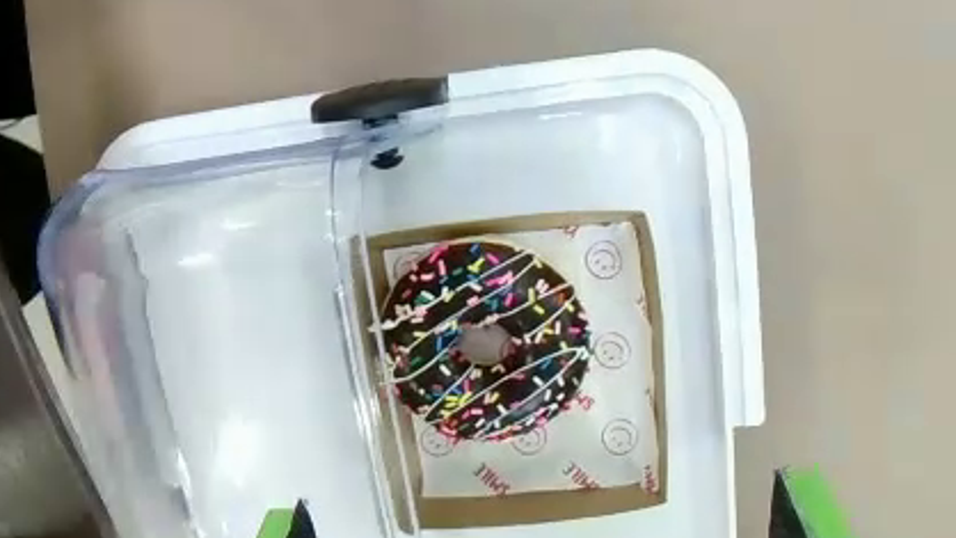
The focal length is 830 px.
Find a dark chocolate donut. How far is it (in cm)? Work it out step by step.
Position in the image: (483, 323)
Edge pixels: (383, 339), (588, 339)
Apparent span = 588 − 383 = 205 px
Actual span ≈ 9.0 cm
Distance from the camera = focal length × actual span ÷ apparent span = 830 × 9.0 ÷ 205 = 36.4 cm
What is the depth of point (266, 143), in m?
0.35
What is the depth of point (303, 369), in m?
0.39
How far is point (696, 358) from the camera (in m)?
0.39
